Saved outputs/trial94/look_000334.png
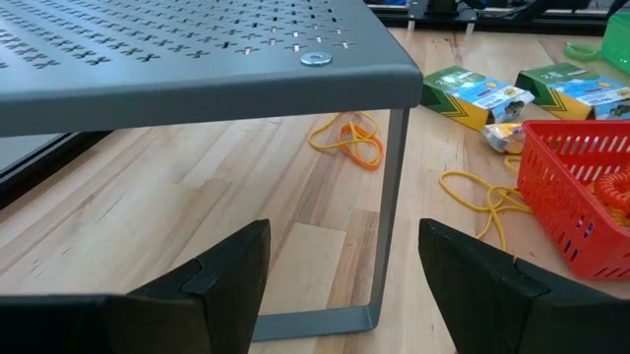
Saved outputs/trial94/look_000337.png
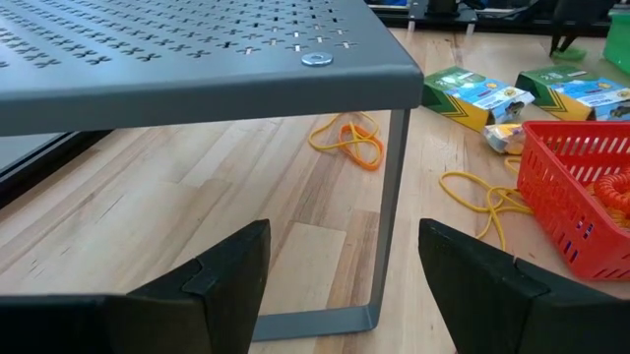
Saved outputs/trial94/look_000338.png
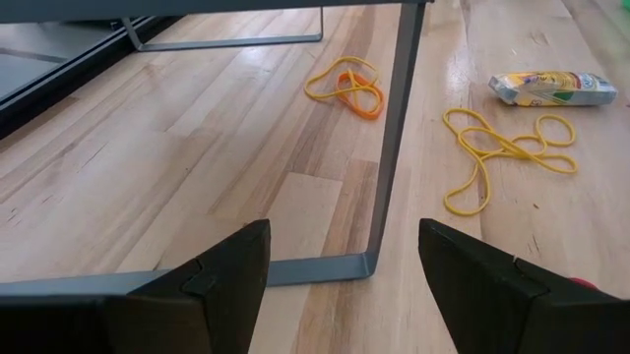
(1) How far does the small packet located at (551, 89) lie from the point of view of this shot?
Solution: The distance between the lens and the small packet located at (551, 89) is 27.4 centimeters.
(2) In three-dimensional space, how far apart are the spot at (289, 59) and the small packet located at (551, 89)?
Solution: Measured point to point, the spot at (289, 59) and the small packet located at (551, 89) are 25.8 centimeters apart.
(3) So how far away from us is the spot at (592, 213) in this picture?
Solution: The image puts the spot at (592, 213) at a depth of 20.5 centimeters.
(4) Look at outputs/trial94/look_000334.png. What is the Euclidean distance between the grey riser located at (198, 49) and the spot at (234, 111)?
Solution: The grey riser located at (198, 49) and the spot at (234, 111) sit about 3.4 centimeters from each other.
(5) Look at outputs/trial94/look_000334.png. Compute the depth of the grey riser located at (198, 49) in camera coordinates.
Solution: In camera coordinates, the grey riser located at (198, 49) has a depth of 10.7 centimeters.
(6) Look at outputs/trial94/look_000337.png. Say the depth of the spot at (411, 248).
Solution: The spot at (411, 248) is at a depth of 22.7 centimeters.
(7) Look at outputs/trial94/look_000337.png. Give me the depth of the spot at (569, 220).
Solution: The distance between the lens and the spot at (569, 220) is 19.7 centimeters.
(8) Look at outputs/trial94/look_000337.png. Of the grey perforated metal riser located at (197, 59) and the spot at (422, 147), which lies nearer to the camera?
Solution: Measured from the camera, the closer of the grey perforated metal riser located at (197, 59) and the spot at (422, 147) is the grey perforated metal riser located at (197, 59).
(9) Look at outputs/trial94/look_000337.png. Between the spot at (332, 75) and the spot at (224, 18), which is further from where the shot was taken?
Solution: Comparing how far the spot at (224, 18) and the spot at (332, 75) are from the camera, the farther is the spot at (224, 18).
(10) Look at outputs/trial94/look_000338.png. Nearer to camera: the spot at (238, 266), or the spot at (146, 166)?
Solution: From the camera's viewpoint, the closer of the spot at (238, 266) and the spot at (146, 166) is the spot at (238, 266).
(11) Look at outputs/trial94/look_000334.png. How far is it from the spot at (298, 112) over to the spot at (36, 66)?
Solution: The spot at (36, 66) lies at a distance from the spot at (298, 112) of about 8.7 centimeters.
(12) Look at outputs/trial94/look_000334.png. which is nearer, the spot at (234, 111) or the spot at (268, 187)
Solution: Between the spot at (234, 111) and the spot at (268, 187), the lens is nearest to the spot at (234, 111).
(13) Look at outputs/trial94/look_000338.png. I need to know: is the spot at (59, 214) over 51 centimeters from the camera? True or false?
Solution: false
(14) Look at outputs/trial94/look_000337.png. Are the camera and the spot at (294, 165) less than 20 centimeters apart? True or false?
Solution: false
